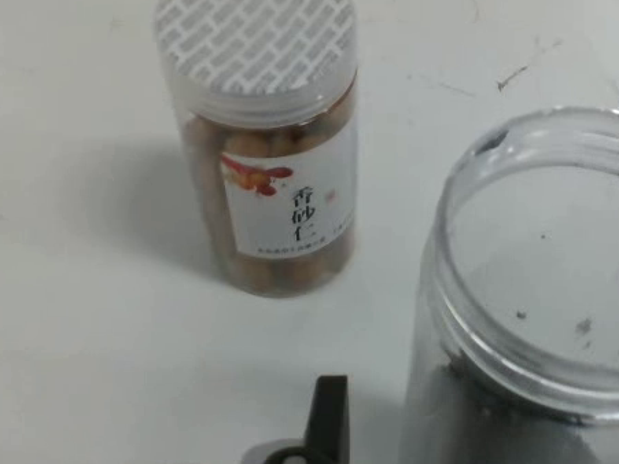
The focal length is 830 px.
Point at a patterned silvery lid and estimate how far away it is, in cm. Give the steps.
Position in the image: (255, 48)
Edge pixels: (161, 52), (356, 52)
Span in the image = 356 - 161 = 195 px
Physical span: about 5.9 cm
Distance from the camera = focal length * physical span / span in the image = 830 * 5.9 / 195 = 25.1 cm
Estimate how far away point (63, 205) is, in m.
0.366
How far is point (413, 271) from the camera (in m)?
0.357
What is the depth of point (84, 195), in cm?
37.0
